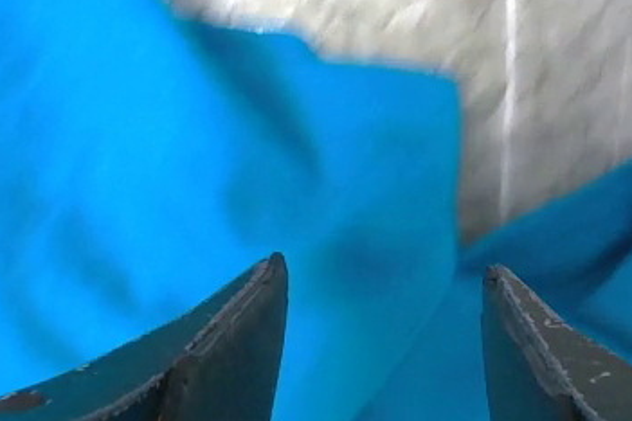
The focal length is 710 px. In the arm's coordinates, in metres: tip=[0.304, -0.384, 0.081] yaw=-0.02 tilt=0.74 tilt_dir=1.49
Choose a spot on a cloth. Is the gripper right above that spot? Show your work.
Cloth: pixel (67, 155)
Spot straight below the gripper: (381, 238)
Gap right in the picture ≈ -0.082 m
Gap up in the picture ≈ 0.021 m
Picture right, in the arm's axes = (cos(yaw), sin(yaw)) = (cos(-0.02), sin(-0.02)) = (1.000, -0.020)
Picture up, in the arm's axes = (-sin(yaw), cos(yaw)) = (0.020, 1.000)
Move = gap right · picture right + gap up · picture up = -0.082 · (1.000, -0.020) + 0.021 · (0.020, 1.000) = (-0.082, 0.023) m
Target = tip + move = (0.304, -0.384) + (-0.082, 0.023) = (0.222, -0.361) m
Distance to move = √((-0.082)² + 0.023²) = 0.085 m
Lined up (within 0.02 m)? 0.085 ≥ 0.02, so no
